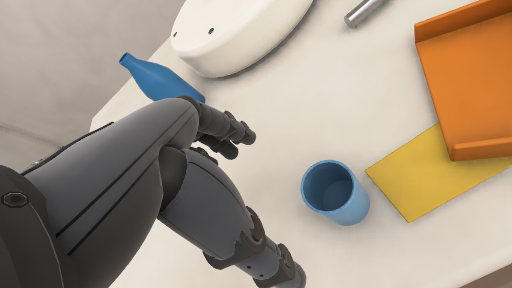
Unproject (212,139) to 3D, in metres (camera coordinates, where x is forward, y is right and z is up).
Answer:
(0.198, -0.038, 0.004)

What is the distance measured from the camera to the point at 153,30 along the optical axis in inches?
82.40

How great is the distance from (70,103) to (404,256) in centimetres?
293.0

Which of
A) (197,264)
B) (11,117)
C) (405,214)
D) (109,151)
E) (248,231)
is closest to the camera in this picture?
(109,151)

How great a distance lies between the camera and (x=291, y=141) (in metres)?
0.306

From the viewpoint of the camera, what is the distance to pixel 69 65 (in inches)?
81.22

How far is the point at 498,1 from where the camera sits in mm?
212

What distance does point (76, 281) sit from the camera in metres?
0.051

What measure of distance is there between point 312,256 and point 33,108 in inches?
118.07

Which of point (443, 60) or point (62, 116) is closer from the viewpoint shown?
point (443, 60)

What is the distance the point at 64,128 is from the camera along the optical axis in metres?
2.442

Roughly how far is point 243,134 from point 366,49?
0.224 meters

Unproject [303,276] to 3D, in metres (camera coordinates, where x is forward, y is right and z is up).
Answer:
(0.134, 0.028, -0.078)

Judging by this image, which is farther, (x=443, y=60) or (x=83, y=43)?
(x=83, y=43)

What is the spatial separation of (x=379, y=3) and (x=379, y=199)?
0.267m

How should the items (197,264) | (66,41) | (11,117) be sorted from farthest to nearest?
(11,117) → (66,41) → (197,264)

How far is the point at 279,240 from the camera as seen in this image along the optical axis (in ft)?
0.841

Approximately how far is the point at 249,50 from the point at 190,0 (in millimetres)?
263

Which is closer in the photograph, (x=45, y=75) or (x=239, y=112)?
(x=239, y=112)

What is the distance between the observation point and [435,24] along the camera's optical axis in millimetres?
237

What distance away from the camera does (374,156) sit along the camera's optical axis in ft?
0.779

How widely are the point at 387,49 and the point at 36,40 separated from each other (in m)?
2.621

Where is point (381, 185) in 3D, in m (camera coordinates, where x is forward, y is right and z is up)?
(0.219, 0.120, -0.040)
